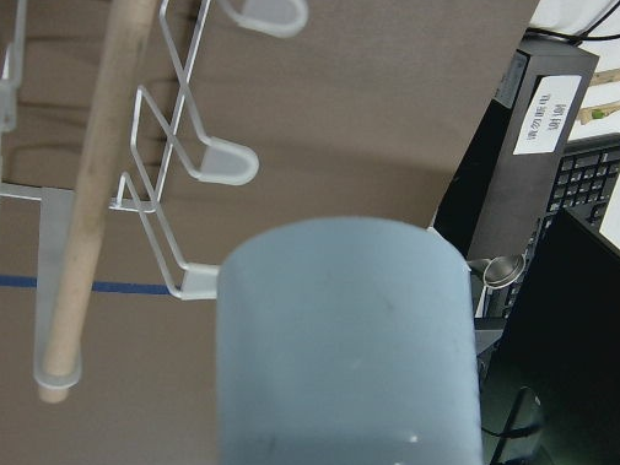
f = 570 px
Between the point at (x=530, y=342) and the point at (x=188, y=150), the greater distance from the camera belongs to the point at (x=530, y=342).
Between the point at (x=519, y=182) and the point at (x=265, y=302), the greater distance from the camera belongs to the point at (x=519, y=182).
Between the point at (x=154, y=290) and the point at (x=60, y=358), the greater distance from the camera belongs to the point at (x=154, y=290).
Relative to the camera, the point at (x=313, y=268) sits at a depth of 116 mm.
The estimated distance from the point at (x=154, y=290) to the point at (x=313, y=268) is 368 mm.
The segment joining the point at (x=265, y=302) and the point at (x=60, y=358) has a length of 167 mm.
